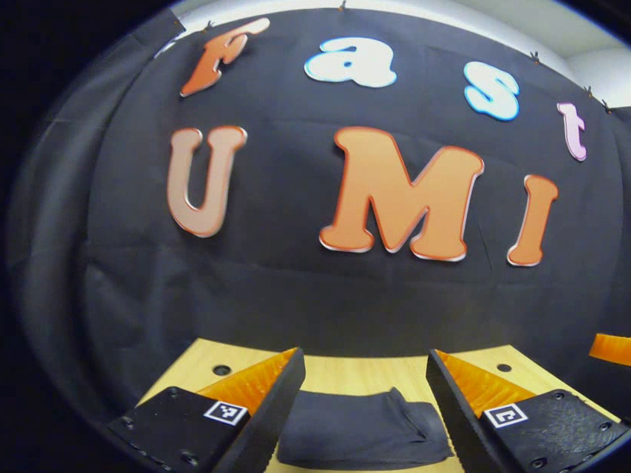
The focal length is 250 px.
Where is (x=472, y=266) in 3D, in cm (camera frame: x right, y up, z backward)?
(32.9, -7.1, -43.2)

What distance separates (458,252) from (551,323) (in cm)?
56.0

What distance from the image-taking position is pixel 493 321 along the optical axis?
465 millimetres

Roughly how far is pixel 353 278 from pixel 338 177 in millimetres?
213

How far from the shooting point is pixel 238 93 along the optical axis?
39.0 centimetres

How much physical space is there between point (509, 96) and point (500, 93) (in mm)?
27

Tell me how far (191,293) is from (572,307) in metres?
1.158

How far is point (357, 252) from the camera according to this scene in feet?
1.438

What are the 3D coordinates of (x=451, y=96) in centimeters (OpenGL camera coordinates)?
(25.0, 33.2, -35.8)

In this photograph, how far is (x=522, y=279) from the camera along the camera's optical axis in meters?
0.435

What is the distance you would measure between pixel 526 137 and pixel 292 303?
684mm

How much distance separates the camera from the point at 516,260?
0.418 metres

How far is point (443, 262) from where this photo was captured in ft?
1.420

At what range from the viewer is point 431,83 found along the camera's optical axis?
14.07 inches

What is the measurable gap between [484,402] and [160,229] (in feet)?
1.847

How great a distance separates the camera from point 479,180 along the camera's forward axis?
0.391 metres

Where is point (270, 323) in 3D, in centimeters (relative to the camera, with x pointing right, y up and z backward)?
(-10.3, -20.6, -48.7)

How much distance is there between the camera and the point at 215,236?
451 mm
